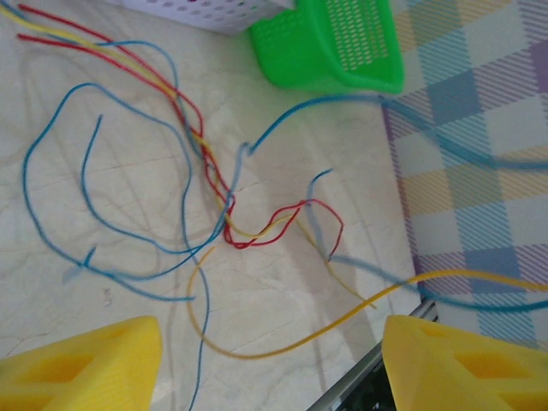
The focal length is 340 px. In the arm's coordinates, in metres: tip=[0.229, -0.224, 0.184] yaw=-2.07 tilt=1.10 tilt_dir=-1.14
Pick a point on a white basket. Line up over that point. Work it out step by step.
White basket: pixel (221, 16)
Going straight down, the gripper lands at: (52, 329)
Gap right in the picture ≈ 0.074 m
Gap up in the picture ≈ 0.273 m
Picture right, in the arm's axes = (cos(yaw), sin(yaw)) = (cos(-2.07), sin(-2.07)) = (-0.479, -0.878)
Picture up, in the arm's axes = (-sin(yaw), cos(yaw)) = (0.878, -0.479)
Move = gap right * picture right + gap up * picture up = 0.074 * (-0.479, -0.878) + 0.273 * (0.878, -0.479) = (0.204, -0.196) m
Goal = tip + move = (0.229, -0.224) + (0.204, -0.196) = (0.433, -0.420) m
Length of the move = sqrt(0.204^2 + (-0.196)^2) = 0.283 m
Lined up before the move (within 0.02 m)? 0.283 >= 0.02, so no
